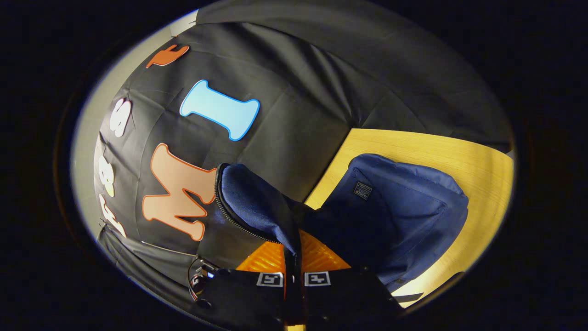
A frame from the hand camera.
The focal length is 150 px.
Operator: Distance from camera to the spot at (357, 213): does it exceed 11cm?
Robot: yes
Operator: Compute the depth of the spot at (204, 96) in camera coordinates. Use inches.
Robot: 13.9in
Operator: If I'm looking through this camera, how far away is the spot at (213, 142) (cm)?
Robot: 40.3cm
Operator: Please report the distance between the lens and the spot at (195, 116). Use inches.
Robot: 14.2in
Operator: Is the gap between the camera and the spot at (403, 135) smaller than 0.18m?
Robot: no
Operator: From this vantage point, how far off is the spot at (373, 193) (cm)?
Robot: 23.7cm
